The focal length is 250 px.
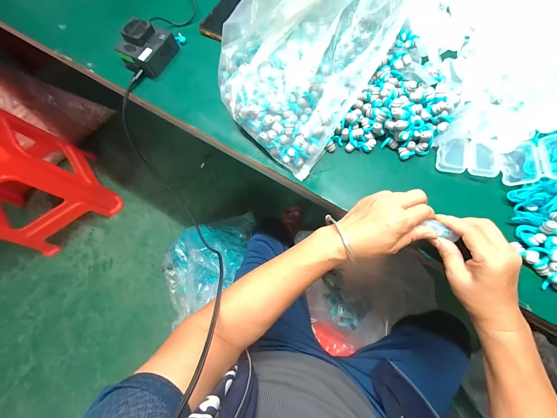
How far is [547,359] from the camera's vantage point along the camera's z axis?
680 mm

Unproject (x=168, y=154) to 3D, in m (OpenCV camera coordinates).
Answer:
(-0.595, -0.295, 1.335)

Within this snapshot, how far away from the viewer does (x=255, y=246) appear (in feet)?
1.904

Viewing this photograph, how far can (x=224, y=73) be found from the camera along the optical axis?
0.382 m

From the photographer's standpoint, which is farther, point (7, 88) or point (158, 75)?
point (7, 88)

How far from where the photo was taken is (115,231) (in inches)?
43.26

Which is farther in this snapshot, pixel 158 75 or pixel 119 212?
pixel 119 212

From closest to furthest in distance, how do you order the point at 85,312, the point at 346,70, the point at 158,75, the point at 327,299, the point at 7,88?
the point at 346,70, the point at 158,75, the point at 327,299, the point at 7,88, the point at 85,312

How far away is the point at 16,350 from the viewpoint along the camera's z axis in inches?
40.08

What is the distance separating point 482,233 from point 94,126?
4.524 feet

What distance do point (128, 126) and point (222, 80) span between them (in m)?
1.029

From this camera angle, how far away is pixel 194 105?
1.325ft

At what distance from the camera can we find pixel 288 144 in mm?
343

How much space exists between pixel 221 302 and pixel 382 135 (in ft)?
1.055

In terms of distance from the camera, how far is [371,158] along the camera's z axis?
370mm

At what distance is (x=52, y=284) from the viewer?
1.134 meters

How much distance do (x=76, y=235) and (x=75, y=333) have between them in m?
0.402

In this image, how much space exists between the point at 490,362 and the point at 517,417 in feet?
0.148

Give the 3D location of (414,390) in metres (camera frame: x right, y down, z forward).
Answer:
(0.226, 0.302, 0.408)

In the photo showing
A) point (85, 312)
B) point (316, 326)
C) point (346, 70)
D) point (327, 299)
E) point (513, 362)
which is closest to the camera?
point (513, 362)

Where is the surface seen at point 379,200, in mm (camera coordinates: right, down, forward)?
(123, -11, 300)

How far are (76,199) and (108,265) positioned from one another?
0.321 metres

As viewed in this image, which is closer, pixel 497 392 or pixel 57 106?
pixel 497 392
